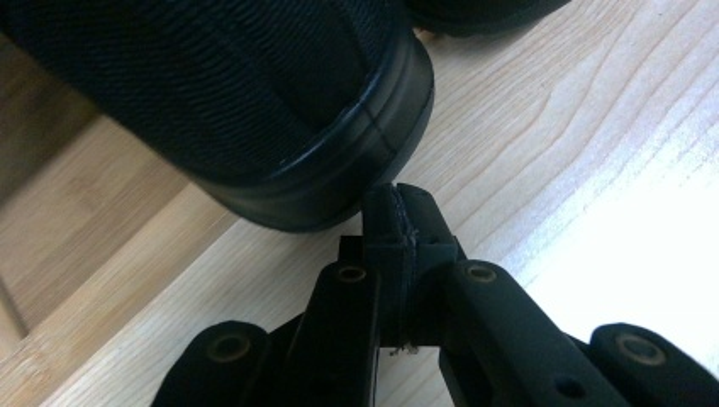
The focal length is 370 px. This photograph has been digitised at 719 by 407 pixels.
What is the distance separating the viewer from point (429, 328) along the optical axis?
8.4cm

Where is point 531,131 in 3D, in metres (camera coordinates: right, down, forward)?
(0.061, -0.026, 0.130)

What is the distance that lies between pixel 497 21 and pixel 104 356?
0.19 metres

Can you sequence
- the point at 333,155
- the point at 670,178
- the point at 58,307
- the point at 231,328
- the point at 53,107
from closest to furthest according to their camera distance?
the point at 231,328 < the point at 333,155 < the point at 670,178 < the point at 58,307 < the point at 53,107

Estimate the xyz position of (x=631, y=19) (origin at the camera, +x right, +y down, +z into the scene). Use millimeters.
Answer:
(97, -66, 131)

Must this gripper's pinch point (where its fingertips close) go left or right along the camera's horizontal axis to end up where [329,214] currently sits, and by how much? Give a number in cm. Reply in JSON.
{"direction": "left", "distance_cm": 1.8}

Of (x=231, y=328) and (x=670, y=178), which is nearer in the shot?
(x=231, y=328)

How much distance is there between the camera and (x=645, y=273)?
11.6 centimetres

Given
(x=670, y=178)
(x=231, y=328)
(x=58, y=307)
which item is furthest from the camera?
(x=58, y=307)

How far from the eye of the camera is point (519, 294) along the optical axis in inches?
2.65

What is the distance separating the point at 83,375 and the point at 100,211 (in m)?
0.07

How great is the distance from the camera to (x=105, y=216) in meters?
0.15

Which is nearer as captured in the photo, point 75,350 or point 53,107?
point 75,350

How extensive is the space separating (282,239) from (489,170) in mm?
80

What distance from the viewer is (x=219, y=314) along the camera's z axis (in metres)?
0.14

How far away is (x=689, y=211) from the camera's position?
4.58 inches

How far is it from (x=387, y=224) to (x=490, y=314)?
3.1cm

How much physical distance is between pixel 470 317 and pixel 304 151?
54 millimetres

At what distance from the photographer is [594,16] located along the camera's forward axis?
133mm

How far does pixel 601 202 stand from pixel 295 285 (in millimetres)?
109

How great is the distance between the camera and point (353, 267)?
77 millimetres

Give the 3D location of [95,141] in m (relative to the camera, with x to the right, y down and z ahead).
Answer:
(-0.114, -0.027, 0.157)

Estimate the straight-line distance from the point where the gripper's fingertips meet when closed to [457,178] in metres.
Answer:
0.04

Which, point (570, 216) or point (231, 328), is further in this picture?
point (570, 216)

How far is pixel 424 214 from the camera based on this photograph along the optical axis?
0.09m

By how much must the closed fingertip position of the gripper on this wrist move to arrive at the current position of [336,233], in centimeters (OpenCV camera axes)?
(-1.8, 0.3, 2.3)

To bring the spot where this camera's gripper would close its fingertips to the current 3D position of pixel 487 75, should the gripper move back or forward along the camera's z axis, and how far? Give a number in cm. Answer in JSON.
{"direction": "forward", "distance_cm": 2.3}
